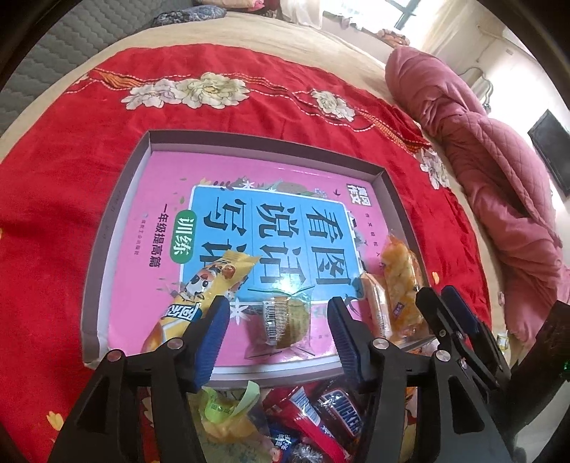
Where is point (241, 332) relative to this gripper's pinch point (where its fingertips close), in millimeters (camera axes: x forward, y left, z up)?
(22, 29, -31)

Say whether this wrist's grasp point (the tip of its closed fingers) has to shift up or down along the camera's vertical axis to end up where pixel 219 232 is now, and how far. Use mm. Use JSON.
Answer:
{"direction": "up", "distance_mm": 45}

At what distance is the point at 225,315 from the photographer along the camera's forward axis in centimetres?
11.1

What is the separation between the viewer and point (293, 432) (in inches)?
4.55

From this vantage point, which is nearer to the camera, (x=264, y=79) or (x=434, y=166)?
(x=264, y=79)

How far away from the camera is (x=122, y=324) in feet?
0.407

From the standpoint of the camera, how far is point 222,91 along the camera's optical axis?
0.277 m

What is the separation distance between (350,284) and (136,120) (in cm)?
32.4

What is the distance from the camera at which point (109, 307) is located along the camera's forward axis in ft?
0.407

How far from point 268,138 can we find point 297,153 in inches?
1.56

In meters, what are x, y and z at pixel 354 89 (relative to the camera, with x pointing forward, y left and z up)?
(0.399, -0.172, 0.359)

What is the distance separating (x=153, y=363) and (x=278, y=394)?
0.108 metres

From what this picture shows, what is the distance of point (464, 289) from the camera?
0.264 metres

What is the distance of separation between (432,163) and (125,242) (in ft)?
1.810

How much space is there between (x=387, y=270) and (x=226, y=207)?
0.163m

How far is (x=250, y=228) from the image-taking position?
19.5cm

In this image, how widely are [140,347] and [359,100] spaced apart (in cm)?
55.1

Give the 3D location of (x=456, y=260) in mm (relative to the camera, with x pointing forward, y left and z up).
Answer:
(282, -294, -28)

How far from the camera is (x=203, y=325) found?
0.087 metres

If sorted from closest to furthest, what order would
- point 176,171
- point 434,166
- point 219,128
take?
point 176,171 < point 219,128 < point 434,166

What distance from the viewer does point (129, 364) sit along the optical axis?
0.061 metres

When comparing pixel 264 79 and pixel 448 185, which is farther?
pixel 448 185

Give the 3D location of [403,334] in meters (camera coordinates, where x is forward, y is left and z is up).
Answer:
(0.167, -0.113, -0.084)

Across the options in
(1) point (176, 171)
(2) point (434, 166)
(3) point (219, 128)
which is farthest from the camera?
(2) point (434, 166)

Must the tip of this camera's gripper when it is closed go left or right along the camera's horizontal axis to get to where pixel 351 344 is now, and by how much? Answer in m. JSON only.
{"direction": "right", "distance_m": 0.029}

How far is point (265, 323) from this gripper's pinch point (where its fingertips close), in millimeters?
22
